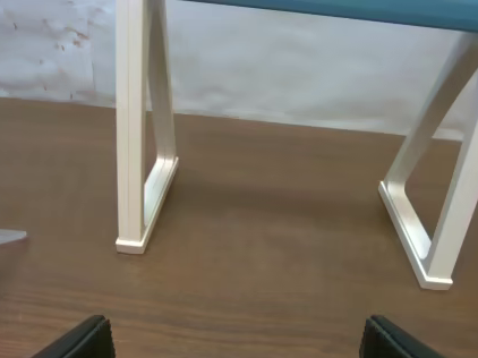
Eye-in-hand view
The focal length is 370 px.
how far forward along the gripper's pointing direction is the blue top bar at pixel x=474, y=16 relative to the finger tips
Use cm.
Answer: Close to 22.5 cm.
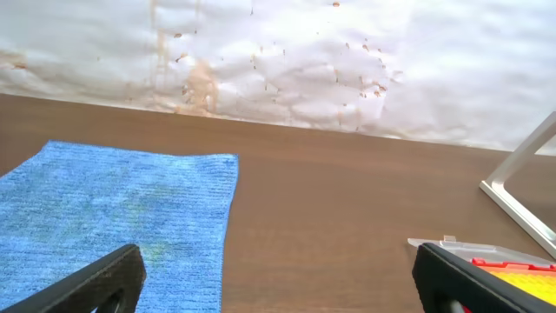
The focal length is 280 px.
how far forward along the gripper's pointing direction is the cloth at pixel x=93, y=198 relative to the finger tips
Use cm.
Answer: Close to 20.4 cm.
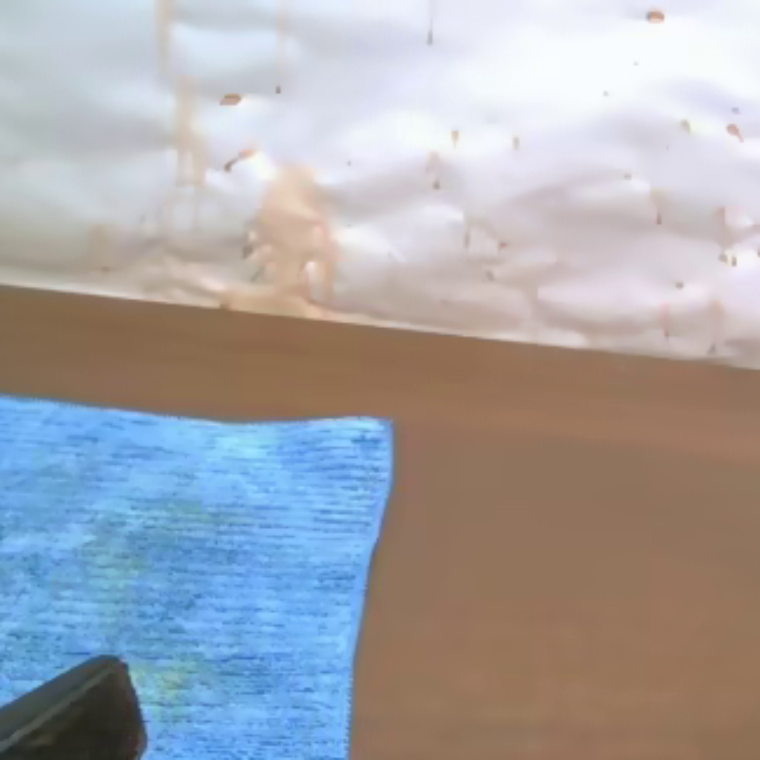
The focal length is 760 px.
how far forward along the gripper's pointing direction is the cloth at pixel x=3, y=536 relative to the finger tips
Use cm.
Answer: Close to 20.4 cm.
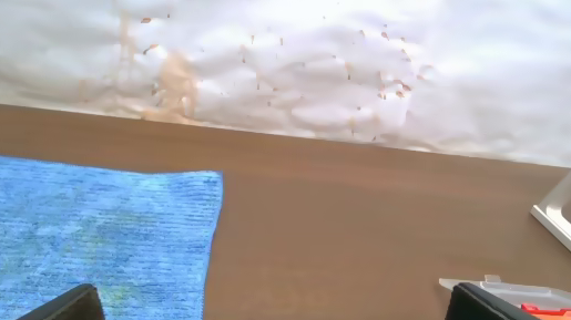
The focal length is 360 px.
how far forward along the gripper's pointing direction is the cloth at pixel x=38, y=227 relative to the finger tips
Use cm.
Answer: Close to 20.4 cm.
